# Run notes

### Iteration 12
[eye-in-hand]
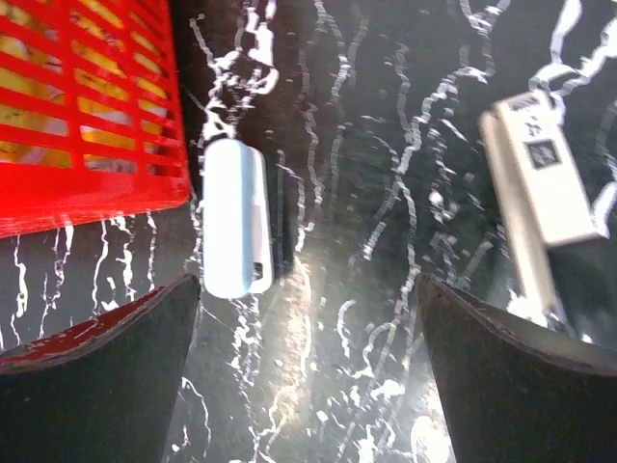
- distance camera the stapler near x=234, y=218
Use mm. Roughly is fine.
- Approx. 239 mm
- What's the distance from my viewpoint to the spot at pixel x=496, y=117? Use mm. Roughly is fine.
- Approx. 207 mm

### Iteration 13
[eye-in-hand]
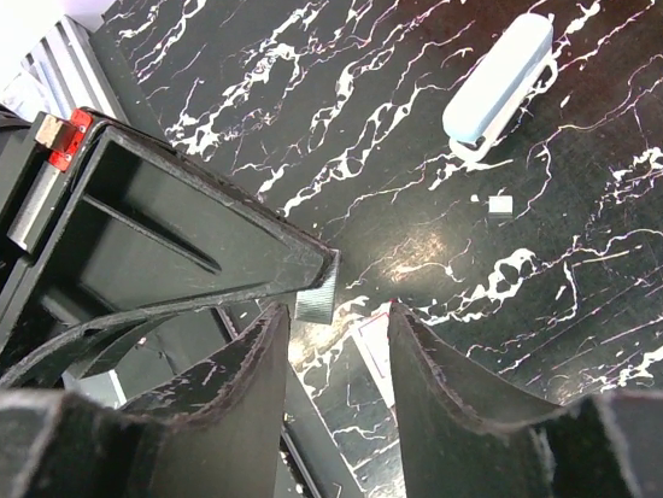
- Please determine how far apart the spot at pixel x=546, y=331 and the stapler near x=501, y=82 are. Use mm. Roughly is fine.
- Approx. 172 mm
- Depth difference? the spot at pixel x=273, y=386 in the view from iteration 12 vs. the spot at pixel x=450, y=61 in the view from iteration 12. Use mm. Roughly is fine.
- Approx. 45 mm

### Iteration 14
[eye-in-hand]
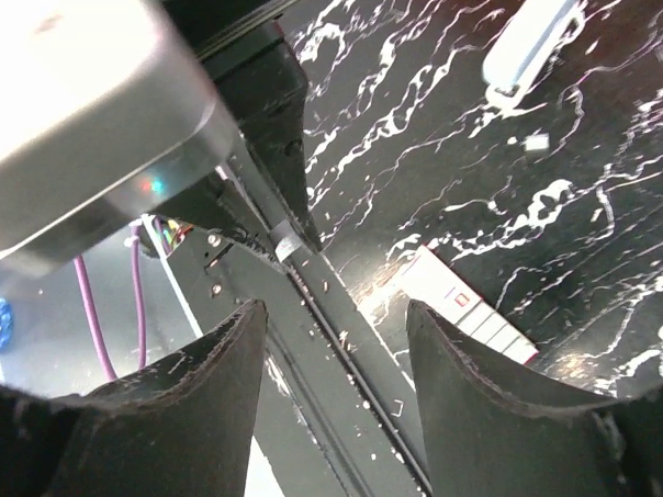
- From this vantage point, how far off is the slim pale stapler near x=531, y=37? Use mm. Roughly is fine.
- Approx. 321 mm
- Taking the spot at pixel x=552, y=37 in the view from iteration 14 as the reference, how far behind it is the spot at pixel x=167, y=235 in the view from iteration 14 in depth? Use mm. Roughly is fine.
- Approx. 181 mm
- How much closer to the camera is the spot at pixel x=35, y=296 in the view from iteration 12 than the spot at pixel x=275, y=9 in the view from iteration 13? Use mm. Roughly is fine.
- 115 mm

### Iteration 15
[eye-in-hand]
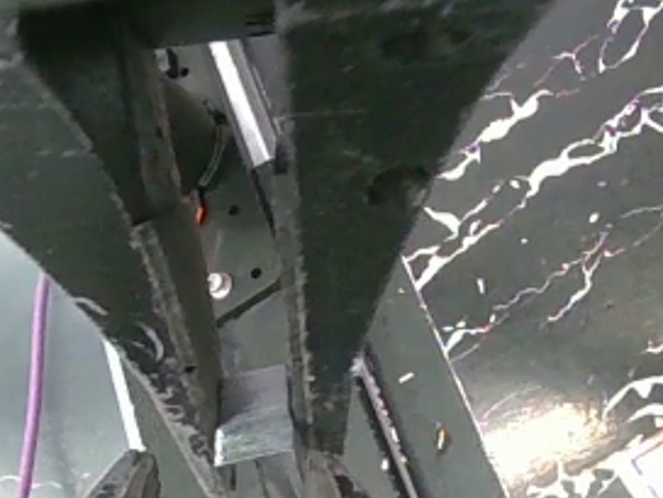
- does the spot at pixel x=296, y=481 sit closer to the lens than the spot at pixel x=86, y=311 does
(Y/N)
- N
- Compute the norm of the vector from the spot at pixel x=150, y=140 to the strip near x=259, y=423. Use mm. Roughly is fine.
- Approx. 51 mm

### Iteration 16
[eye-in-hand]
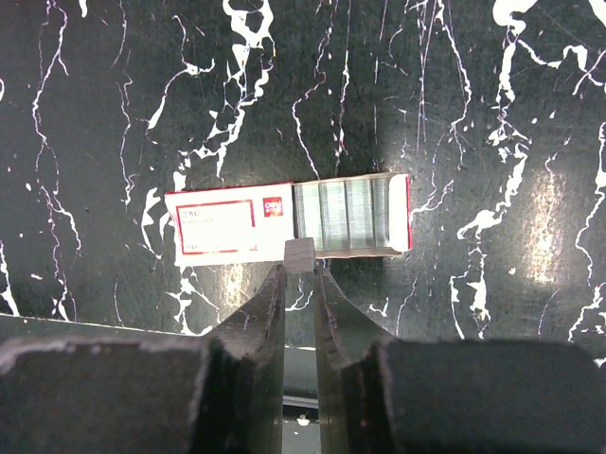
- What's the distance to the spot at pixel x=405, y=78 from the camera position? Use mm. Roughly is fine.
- Approx. 181 mm
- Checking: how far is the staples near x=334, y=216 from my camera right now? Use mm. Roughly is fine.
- Approx. 190 mm

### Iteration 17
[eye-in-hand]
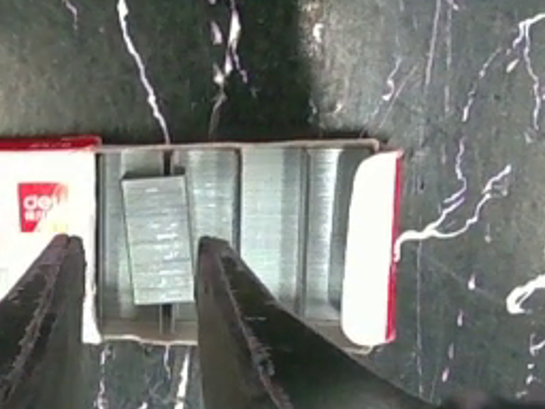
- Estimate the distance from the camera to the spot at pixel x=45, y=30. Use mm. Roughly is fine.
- Approx. 158 mm
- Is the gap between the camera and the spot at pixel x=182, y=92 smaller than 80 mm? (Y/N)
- N
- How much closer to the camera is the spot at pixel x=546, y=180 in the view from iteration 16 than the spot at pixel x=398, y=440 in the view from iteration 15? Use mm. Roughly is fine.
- 256 mm
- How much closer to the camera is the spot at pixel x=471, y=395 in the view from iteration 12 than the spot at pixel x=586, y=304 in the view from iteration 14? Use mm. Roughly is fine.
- 215 mm
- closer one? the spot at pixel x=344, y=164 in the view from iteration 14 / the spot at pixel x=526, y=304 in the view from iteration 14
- The spot at pixel x=526, y=304 in the view from iteration 14
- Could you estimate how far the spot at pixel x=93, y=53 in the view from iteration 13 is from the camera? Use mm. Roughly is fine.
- Approx. 590 mm
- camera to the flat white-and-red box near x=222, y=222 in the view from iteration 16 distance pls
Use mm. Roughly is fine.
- Approx. 192 mm
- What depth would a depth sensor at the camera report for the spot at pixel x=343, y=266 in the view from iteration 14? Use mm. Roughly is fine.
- Approx. 413 mm
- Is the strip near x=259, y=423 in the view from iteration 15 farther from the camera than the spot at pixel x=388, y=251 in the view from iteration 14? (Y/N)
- N
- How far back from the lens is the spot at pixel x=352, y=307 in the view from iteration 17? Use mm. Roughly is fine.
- Approx. 163 mm
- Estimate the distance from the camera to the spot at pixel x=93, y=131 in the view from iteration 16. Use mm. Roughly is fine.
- Approx. 205 mm
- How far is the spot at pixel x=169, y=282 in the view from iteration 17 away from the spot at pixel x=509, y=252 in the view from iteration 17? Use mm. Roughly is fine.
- Approx. 68 mm
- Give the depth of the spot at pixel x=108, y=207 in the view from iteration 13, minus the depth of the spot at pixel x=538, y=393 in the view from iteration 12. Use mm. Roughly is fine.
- 82 mm
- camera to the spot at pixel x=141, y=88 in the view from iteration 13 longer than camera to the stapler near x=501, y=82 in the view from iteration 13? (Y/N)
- Y
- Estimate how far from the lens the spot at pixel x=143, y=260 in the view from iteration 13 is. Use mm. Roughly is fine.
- Approx. 161 mm
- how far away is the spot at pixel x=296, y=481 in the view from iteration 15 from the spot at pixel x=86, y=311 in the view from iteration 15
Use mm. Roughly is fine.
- Approx. 323 mm
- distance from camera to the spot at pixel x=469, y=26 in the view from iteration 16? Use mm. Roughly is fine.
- Approx. 174 mm
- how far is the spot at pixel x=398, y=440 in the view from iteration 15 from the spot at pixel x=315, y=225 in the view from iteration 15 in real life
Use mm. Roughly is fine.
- Approx. 332 mm
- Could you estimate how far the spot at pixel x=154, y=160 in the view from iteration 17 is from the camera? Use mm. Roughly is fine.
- Approx. 162 mm
